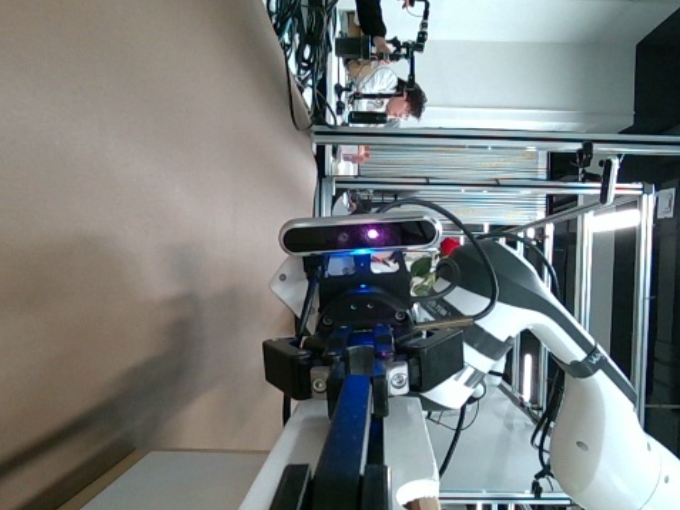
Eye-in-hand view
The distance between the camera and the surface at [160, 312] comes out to 46.8 cm.
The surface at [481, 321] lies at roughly 50.7 cm from the camera.
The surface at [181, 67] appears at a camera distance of 51.0 cm.
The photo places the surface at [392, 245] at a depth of 32.8 cm.
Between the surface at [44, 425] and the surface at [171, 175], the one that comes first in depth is the surface at [44, 425].
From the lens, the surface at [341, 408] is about 18.7 cm away.
